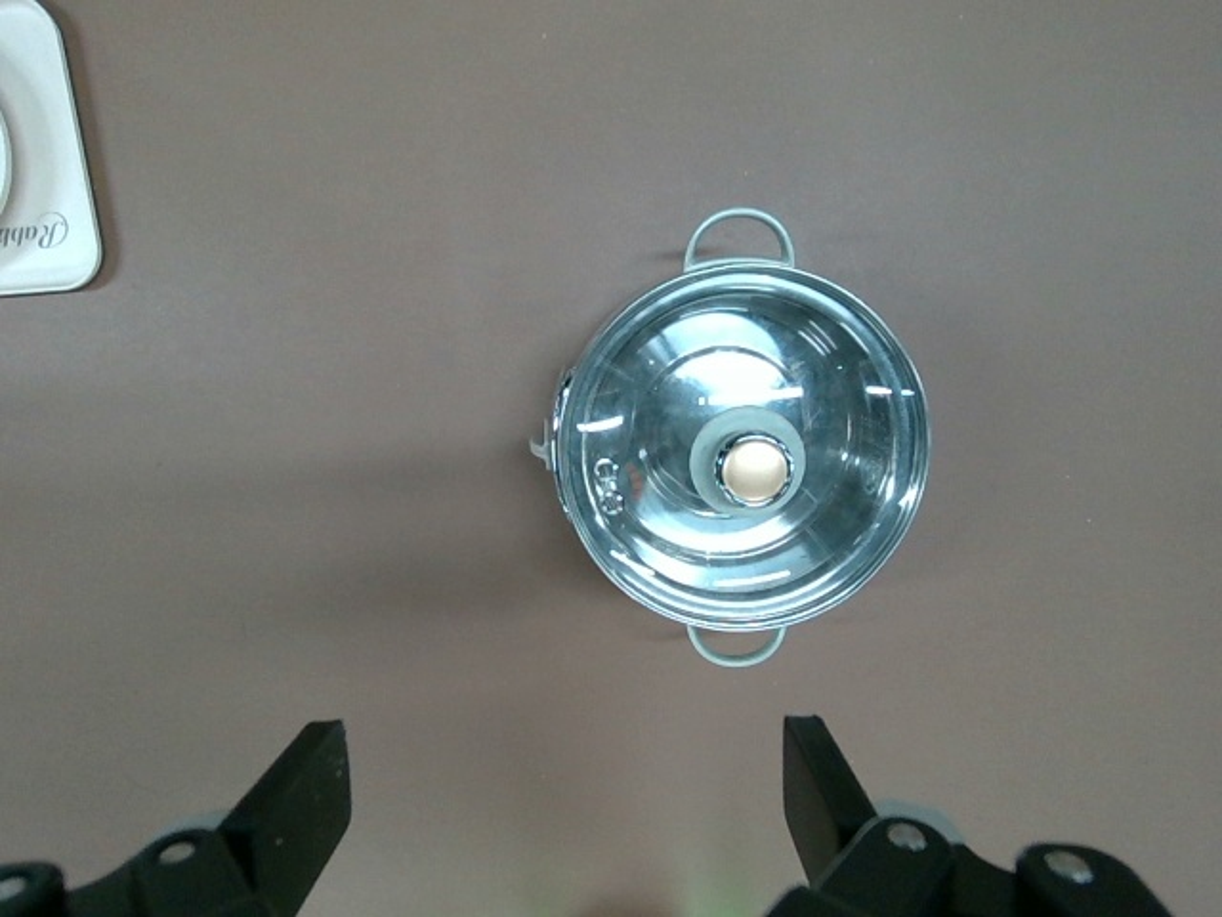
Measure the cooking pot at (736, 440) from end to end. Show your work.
Actual size ~ 23.8 cm
Edge pixels: (611, 579), (871, 313)
Size in pixels = sqrt((871 - 611)**2 + (579 - 313)**2) = 372 px
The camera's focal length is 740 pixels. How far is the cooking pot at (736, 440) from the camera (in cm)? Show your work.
Distance from the camera = focal length * actual size / size in pixels = 740 * 23.8 / 372 = 47.3 cm
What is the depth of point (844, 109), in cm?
56.6
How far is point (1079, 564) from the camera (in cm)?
62.3
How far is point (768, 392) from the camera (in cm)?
57.0
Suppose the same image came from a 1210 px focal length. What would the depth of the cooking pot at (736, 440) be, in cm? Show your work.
Distance from the camera = focal length * actual size / size in pixels = 1210 * 23.8 / 372 = 77.4 cm
